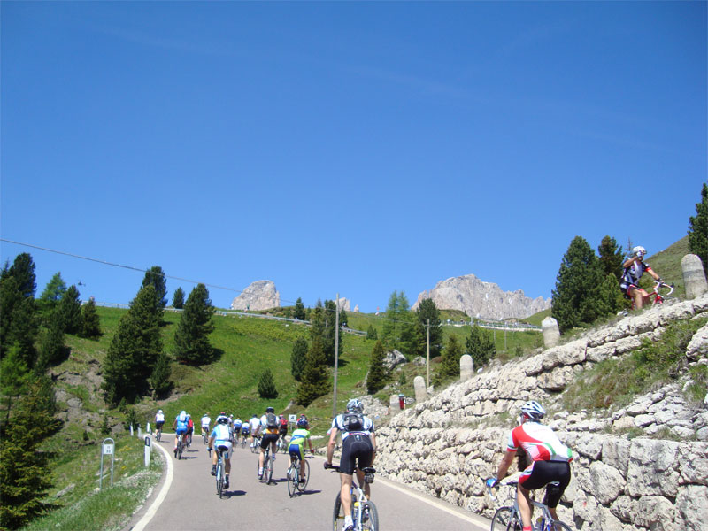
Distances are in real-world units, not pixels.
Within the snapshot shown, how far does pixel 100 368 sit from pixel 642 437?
63.9 m

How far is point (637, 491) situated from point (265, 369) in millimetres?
59096

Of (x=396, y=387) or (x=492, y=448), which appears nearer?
(x=492, y=448)

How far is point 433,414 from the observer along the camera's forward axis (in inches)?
600

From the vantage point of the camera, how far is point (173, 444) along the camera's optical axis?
107 ft

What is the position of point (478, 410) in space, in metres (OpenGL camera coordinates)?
(3.17, -3.69, -13.09)

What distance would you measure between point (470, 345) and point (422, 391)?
35355 mm

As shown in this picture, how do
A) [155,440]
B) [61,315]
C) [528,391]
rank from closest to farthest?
[528,391]
[155,440]
[61,315]

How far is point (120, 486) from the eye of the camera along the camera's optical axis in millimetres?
13703

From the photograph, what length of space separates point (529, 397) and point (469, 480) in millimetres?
2329

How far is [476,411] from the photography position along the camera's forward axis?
43.1ft

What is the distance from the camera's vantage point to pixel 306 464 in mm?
12078

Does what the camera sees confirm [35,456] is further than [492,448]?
Yes

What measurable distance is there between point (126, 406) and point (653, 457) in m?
55.7

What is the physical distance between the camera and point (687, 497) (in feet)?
17.3

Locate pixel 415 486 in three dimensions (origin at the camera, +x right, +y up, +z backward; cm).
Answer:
(156, -562, -1307)

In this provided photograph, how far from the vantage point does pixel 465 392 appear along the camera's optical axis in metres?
14.4

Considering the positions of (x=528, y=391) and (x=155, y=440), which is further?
(x=155, y=440)

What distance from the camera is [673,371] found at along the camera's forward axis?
7.72 metres

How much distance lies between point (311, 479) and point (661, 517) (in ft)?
37.2

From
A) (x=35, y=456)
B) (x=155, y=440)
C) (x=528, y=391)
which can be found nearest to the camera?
(x=528, y=391)

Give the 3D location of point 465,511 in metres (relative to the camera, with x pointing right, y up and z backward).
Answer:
(2.07, -4.58, -9.55)

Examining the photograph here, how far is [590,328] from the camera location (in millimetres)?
11789
